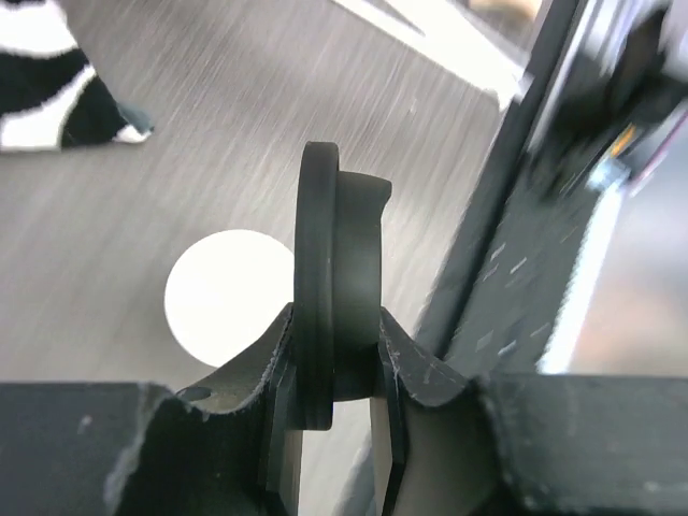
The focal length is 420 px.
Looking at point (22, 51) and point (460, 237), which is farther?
point (460, 237)

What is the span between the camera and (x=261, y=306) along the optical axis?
0.27 metres

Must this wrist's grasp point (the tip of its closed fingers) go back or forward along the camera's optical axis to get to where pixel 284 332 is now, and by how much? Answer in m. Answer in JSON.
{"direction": "back", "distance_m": 0.039}

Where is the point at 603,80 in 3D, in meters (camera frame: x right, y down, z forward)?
(0.318, -0.222, 0.513)

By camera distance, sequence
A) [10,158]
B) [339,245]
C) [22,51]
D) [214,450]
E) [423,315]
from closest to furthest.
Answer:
1. [214,450]
2. [339,245]
3. [22,51]
4. [10,158]
5. [423,315]

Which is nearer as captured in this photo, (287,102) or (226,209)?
(226,209)

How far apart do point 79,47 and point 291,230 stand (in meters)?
0.21

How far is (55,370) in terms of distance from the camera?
0.31 metres

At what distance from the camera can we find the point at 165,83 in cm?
36.1

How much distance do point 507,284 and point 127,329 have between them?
1.183ft

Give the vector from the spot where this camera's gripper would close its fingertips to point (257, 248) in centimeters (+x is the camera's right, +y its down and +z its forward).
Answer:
(-5.4, -2.6, 12.8)

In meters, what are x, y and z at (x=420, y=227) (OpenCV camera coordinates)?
(0.075, -0.033, 0.419)

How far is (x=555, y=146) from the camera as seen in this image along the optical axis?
0.47 metres

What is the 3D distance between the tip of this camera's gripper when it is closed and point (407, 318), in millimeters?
265

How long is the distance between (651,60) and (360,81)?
0.820 ft

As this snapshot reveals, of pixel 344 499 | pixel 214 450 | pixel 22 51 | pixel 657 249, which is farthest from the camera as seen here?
pixel 657 249

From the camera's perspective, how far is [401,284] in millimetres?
406

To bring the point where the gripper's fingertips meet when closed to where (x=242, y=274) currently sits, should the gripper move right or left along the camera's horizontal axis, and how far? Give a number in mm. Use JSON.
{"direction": "left", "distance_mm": 63}

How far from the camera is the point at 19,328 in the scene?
31.0cm

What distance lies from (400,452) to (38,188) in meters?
0.37

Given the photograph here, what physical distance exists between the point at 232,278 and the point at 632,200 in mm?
491

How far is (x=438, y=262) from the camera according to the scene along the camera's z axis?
0.42 metres

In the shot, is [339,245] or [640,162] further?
[640,162]

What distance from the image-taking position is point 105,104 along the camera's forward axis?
31.8cm

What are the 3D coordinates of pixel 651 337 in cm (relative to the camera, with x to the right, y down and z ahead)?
(36.1, 9.0, 49.1)

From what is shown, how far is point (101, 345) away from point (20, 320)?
0.06 m

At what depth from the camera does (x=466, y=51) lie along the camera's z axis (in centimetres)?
45.4
